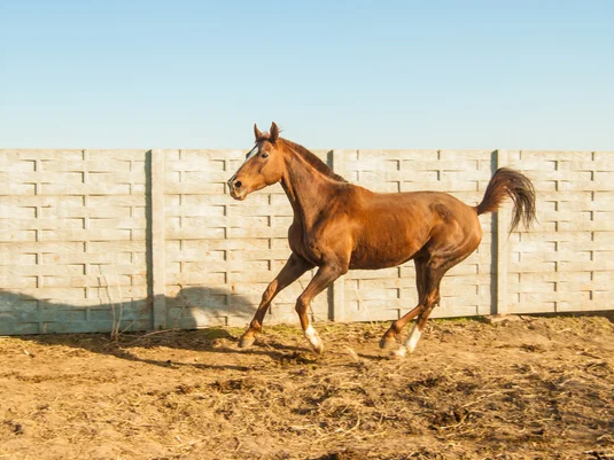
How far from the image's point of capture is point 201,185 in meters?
7.81

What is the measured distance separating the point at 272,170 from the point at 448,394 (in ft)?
9.01

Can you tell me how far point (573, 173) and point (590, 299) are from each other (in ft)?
5.81

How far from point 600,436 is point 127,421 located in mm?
3206

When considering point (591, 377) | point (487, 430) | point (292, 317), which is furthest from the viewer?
point (292, 317)

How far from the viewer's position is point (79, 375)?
5973 mm

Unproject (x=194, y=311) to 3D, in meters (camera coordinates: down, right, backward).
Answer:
(0.99, -1.37, -7.85)

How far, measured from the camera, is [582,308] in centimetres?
905

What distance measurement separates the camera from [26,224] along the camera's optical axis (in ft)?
24.5

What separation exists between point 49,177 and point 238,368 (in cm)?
325

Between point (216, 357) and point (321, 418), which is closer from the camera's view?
point (321, 418)

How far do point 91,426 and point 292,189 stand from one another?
10.3 ft

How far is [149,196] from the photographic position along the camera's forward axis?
7.72 metres

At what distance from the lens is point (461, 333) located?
26.4 feet

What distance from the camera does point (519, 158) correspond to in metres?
8.75

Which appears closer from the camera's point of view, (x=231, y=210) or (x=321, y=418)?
(x=321, y=418)

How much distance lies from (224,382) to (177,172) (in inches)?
121

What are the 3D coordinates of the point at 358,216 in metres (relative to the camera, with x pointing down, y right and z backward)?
(-0.14, 0.53, -6.69)

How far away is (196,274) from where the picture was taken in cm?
783

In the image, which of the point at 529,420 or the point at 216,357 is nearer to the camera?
the point at 529,420

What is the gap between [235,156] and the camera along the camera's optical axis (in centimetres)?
789

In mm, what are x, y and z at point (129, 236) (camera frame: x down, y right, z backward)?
(82, -2120, -7692)

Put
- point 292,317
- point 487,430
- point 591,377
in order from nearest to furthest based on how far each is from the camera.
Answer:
point 487,430 → point 591,377 → point 292,317
